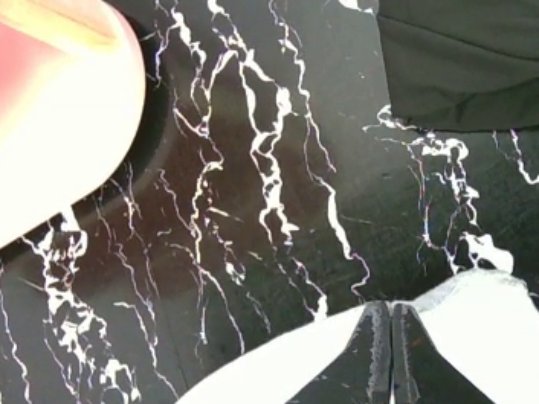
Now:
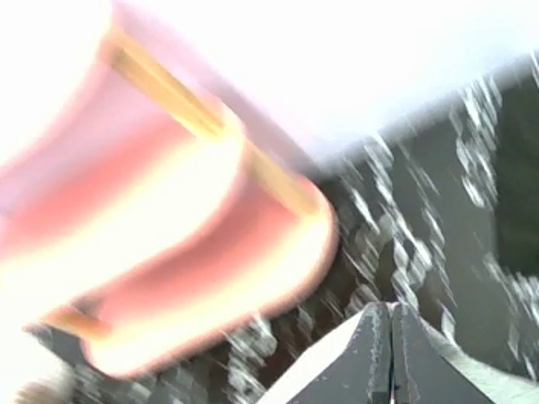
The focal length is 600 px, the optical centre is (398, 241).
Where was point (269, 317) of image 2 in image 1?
[73, 207]
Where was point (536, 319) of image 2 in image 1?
[458, 196]
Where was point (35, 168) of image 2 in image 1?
out of view
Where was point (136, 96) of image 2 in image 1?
out of view
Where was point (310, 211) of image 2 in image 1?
[97, 46]
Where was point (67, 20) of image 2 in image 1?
out of view
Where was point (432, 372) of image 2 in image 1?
on the gripper
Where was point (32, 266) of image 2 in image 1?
out of view
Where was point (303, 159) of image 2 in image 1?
out of view
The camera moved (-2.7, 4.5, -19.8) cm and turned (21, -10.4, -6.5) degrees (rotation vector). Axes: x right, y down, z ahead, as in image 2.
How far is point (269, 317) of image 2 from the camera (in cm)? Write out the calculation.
In image 1: (73, 207)
Lens distortion: small
With the camera's turn undone = (73, 207) rotated by (-21, 10.4, 6.5) degrees = (188, 397)
Parallax in x = 188 − 269 = -81 px
Pixels from centre = 188 − 398 = -210 px
Depth = (focal length × move right − pixels from centre × move ahead) ÷ parallax = (600 × (-2.7) − (-210) × (-19.8)) ÷ (-81) = (-1620 − 4158) ÷ (-81) = -5778 ÷ (-81) = 71.3 cm
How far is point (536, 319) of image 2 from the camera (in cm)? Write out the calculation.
In image 1: (458, 196)
Lens distortion: small
With the camera's turn undone = (458, 196) rotated by (-21, 10.4, 6.5) degrees = (570, 438)
Parallax in y = 438 − 319 = 119 px
Pixels from centre = 438 − 241 = 197 px
Depth = (focal length × move down − pixels from centre × move ahead) ÷ parallax = (600 × 4.5 − 197 × (-19.8)) ÷ 119 = (2700 − (-3900.6)) ÷ 119 = 6600.6 ÷ 119 = 55.5 cm
